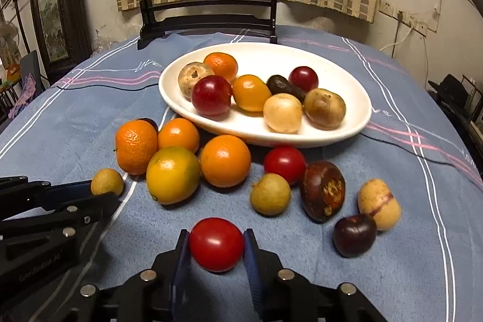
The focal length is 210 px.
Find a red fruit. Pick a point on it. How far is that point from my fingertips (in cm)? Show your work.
Where the fingertips would meet: pixel (220, 240), depth: about 12.9 cm
Red fruit: pixel (216, 244), depth: about 10.6 cm
Forward = object depth - fingertip depth = 10.6 - 12.9 = -2.3 cm
Right of the fingertips: about -0.2 cm
Down from the fingertips: about -0.4 cm
Distance = sqrt(forward^2 + right^2 + down^2) = sqrt((-2.3)^2 + (-0.2)^2 + (-0.4)^2) = 2.3 cm
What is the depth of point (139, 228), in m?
0.14
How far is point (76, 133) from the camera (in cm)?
21.8
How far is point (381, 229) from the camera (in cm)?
11.4
